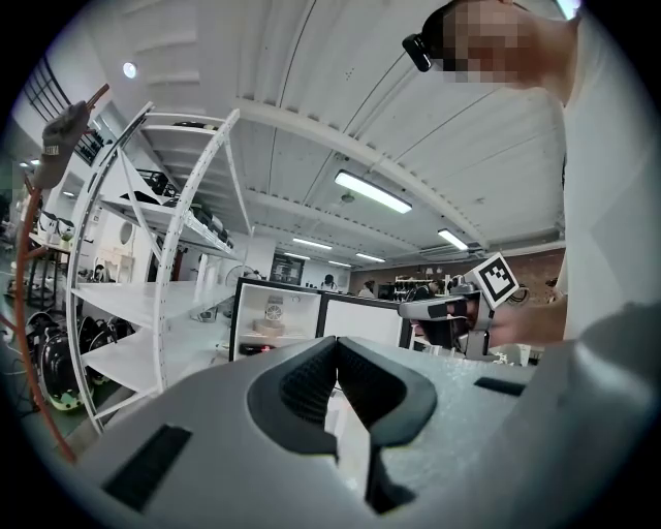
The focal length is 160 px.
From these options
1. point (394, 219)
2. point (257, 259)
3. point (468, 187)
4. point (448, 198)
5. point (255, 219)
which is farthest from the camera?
point (257, 259)

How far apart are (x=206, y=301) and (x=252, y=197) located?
8.652 ft

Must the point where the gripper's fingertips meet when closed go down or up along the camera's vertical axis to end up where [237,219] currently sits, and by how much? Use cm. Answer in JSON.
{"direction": "up", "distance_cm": 53.9}

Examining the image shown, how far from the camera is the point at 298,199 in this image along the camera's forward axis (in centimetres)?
304.0

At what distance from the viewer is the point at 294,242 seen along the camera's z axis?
4.624m

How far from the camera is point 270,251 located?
486.7 cm

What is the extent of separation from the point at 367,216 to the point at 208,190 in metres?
2.904

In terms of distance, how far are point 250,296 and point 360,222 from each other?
3.250 metres

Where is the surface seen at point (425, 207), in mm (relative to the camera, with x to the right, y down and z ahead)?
(1667, -987, 2478)

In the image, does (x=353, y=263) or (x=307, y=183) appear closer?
(x=307, y=183)

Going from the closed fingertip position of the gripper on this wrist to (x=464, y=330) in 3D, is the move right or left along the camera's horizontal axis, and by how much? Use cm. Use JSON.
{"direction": "right", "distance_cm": 21.4}

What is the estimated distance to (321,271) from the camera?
4.898 m

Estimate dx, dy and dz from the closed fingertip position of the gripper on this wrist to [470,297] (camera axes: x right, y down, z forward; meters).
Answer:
(0.202, 0.000, 0.078)

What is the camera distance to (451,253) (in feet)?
12.011

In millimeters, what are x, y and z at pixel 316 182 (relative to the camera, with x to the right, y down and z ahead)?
(-257, -1318, 2404)

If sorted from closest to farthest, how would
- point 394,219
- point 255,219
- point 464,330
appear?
point 464,330
point 394,219
point 255,219

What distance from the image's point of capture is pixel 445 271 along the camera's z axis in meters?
3.852

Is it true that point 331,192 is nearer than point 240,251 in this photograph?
Yes

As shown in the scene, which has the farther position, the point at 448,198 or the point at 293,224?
the point at 293,224

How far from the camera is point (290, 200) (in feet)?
10.202

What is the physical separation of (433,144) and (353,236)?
3.107m

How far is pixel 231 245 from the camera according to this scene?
1.899 metres

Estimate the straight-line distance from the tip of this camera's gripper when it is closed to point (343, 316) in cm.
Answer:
60.2

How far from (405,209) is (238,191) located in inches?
81.49

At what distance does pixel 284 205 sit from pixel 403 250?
3533 mm

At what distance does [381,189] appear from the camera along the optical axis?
5.964ft

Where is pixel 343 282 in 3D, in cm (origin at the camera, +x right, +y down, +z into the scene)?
(37.3, 68.2, 510.9)
